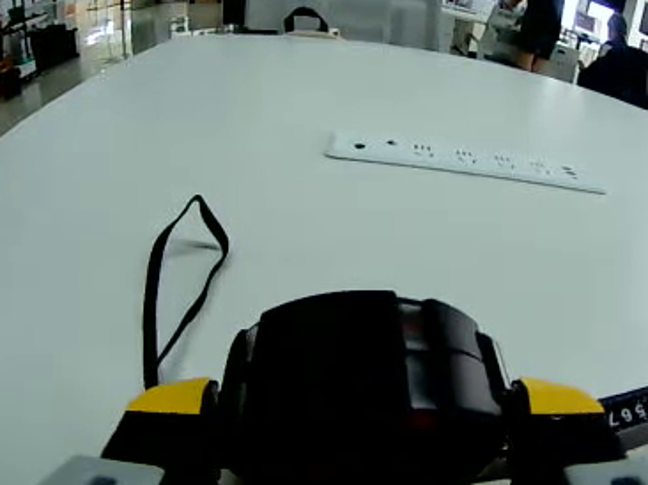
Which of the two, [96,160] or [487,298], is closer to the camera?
[487,298]

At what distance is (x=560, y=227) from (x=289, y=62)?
50.0 centimetres

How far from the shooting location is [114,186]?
0.27 metres

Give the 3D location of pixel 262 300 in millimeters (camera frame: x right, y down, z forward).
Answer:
(-33, 31, 196)

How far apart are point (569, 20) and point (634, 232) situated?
140.94 inches

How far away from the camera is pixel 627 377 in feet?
0.49

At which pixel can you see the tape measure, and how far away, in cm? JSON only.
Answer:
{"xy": [358, 386], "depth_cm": 7.5}

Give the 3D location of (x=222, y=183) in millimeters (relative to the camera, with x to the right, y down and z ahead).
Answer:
(-80, -44, 280)

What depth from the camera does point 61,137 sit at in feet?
1.12

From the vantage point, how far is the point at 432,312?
0.09m

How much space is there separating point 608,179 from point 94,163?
0.55 m

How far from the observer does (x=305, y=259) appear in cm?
22.2

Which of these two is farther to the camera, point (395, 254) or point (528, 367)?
point (395, 254)

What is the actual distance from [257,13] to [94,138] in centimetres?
502.3

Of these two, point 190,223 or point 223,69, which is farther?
point 223,69

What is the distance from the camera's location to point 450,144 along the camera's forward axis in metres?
0.36

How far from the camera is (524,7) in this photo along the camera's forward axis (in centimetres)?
212.6

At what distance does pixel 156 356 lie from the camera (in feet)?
0.53
